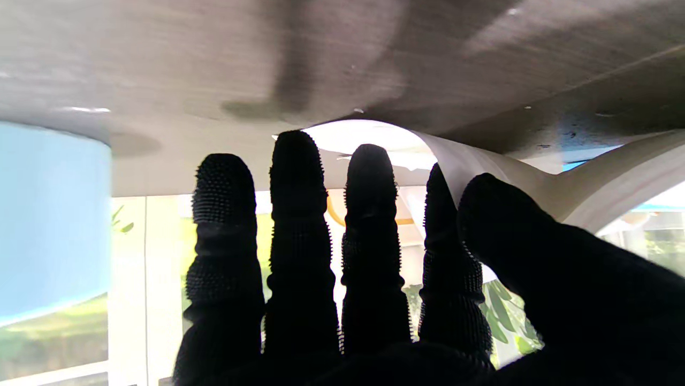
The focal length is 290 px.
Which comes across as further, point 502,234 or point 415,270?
point 415,270

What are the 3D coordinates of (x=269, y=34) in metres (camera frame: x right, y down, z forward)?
(-0.016, -0.031, 0.059)

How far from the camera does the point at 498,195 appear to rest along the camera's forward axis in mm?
78

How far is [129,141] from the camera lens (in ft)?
0.418

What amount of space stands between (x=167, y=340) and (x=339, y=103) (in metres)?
0.442

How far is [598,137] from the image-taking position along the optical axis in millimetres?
196

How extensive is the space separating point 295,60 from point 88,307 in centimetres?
47.6

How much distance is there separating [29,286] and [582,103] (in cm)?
21.2

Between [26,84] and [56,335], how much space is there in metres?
0.451

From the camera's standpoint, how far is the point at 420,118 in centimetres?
12.4

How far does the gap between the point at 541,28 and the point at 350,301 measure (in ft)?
0.303

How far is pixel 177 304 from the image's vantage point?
0.400 m

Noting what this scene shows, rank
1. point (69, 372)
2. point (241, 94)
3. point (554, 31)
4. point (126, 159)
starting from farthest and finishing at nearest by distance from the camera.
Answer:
point (69, 372), point (126, 159), point (241, 94), point (554, 31)

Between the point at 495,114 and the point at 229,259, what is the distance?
0.120 metres

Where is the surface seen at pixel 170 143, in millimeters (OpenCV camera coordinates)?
(-84, -22, 137)

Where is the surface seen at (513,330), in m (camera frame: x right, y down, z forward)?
(0.329, 0.282, 0.585)

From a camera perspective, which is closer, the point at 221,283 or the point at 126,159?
the point at 221,283

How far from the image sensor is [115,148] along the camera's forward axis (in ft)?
0.444

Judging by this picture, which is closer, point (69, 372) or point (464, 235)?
point (464, 235)

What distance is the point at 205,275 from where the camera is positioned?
87 millimetres

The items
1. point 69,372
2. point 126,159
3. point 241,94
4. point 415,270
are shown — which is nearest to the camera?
point 241,94

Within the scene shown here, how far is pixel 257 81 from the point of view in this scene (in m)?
0.079

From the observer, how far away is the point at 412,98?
0.100 metres
